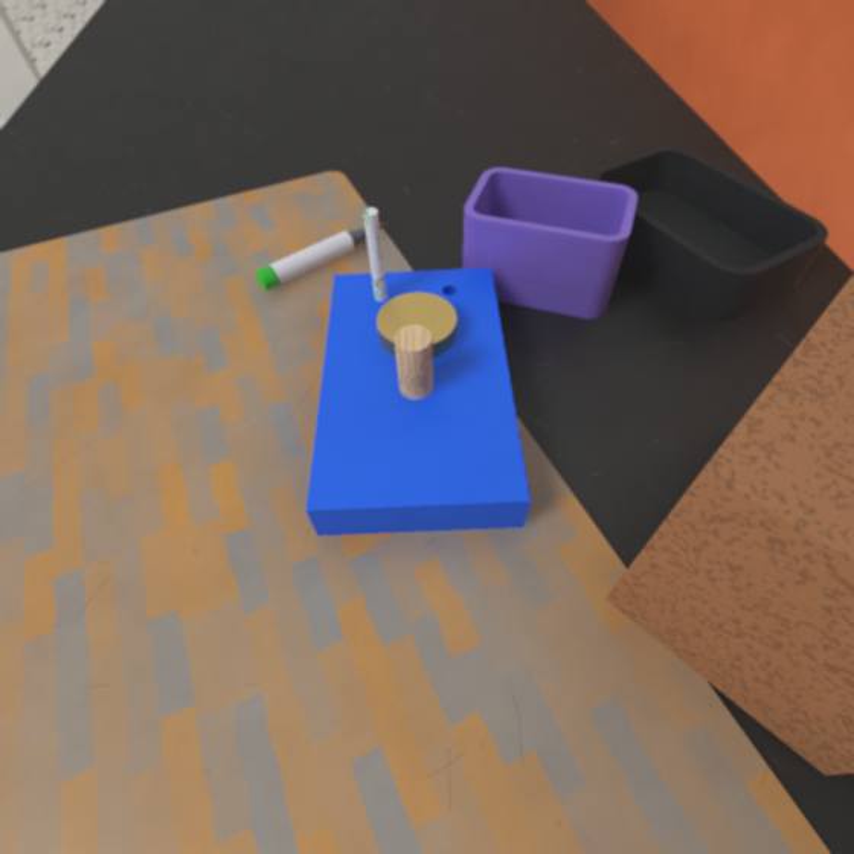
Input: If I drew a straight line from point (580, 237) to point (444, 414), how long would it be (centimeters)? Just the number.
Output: 14.3
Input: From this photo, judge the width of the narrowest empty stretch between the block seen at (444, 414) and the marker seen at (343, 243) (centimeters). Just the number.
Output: 4.7
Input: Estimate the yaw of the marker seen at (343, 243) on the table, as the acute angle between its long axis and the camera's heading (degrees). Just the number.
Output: 54
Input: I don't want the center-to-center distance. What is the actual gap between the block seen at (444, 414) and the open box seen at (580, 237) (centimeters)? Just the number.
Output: 0.4
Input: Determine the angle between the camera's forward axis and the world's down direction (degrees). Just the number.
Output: 37
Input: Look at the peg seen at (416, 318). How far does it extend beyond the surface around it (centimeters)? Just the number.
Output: 1.2
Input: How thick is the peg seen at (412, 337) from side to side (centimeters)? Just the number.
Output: 1.9
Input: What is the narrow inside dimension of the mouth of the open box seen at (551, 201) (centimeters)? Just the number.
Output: 5.6
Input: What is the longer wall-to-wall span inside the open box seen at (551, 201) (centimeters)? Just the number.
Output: 9.4
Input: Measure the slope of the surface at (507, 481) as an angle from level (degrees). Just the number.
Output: 0
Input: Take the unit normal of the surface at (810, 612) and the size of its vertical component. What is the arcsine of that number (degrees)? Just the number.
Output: 0
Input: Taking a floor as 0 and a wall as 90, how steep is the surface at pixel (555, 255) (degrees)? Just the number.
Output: 90
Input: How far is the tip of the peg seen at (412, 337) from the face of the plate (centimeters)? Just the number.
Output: 3.7
